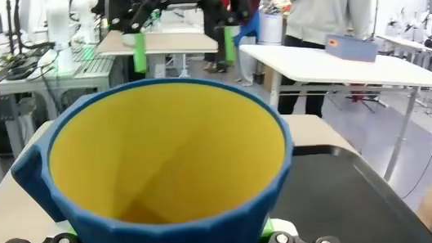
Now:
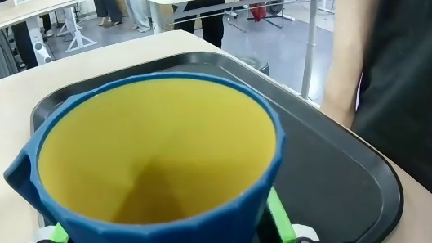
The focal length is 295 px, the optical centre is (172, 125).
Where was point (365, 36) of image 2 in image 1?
out of view
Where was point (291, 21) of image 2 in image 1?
[385, 107]
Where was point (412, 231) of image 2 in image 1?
out of view
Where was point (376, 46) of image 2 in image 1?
out of view
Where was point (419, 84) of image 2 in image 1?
out of view
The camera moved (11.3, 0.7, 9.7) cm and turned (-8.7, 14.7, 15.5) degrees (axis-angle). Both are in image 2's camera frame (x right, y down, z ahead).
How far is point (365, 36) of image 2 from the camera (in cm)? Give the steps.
Match in image 1: out of view, so can't triangulate
Estimated depth ≈ 27.3 cm
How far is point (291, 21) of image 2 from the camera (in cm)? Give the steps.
Match in image 1: (385, 107)
Lens distortion: too large to triangulate
Estimated depth ≈ 338.4 cm
